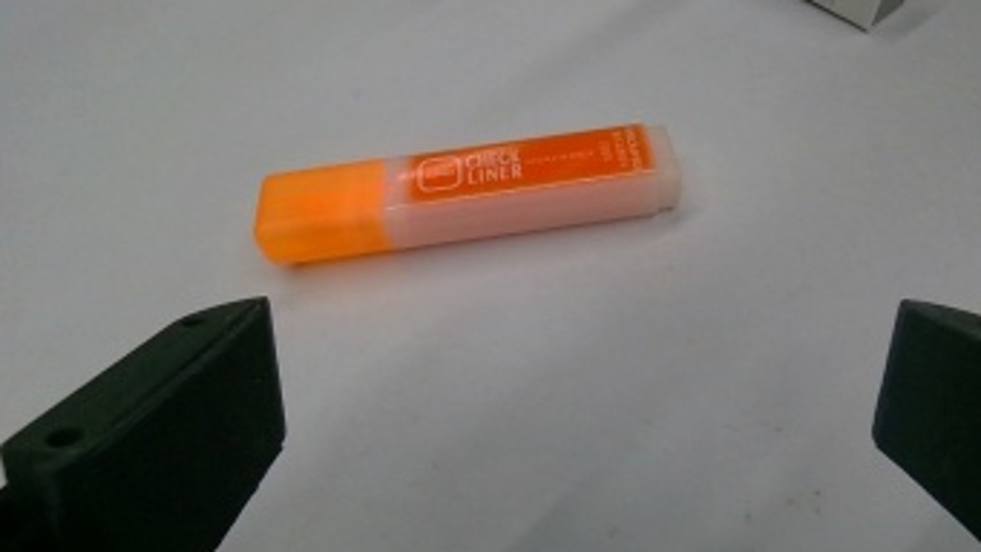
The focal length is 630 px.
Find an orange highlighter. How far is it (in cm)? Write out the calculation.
Location: (372, 205)
Edge pixels: (257, 222), (676, 164)
Span in pixels = sqrt((676 - 257)^2 + (222 - 164)^2) = 423 px
Physical span: about 11.5 cm
Depth = focal length * physical span / span in pixels = 630 * 11.5 / 423 = 17.1 cm
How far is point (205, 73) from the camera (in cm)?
24.3
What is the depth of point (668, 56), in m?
0.211
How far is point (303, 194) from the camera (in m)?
0.174
